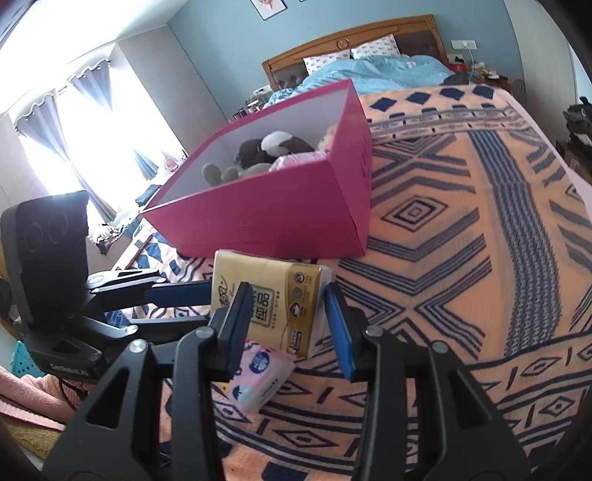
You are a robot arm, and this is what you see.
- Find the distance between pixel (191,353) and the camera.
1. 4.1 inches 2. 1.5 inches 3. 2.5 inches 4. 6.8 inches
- 3
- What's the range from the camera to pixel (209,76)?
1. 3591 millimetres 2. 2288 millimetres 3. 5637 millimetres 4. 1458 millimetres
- 2
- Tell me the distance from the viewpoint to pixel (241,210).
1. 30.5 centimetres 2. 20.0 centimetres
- 2
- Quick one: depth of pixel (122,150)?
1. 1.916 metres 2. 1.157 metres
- 1
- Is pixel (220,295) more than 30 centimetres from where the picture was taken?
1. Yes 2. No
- 2
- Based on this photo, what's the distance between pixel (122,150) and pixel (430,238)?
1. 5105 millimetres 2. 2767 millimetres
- 2
